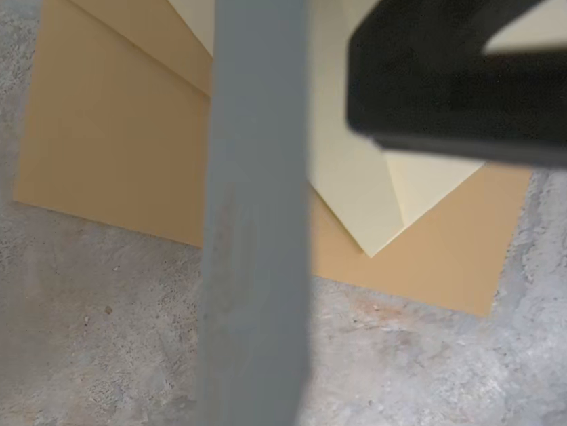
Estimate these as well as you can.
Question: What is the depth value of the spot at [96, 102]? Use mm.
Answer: 202 mm

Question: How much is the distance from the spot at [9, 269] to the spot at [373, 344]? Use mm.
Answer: 169 mm

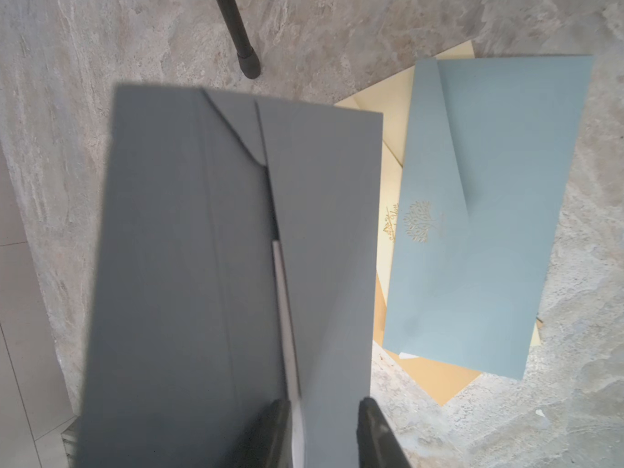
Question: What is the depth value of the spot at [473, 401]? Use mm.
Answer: 263 mm

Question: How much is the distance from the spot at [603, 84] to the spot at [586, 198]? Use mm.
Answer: 69 mm

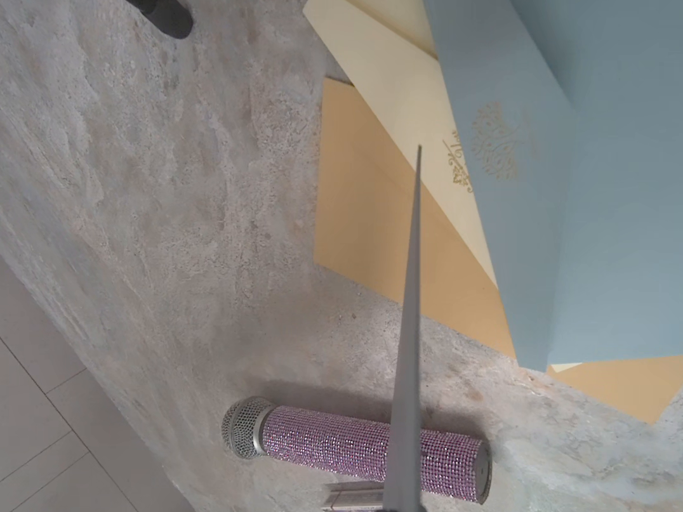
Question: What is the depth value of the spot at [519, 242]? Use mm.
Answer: 206 mm

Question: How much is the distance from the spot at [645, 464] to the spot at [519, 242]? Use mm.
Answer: 144 mm

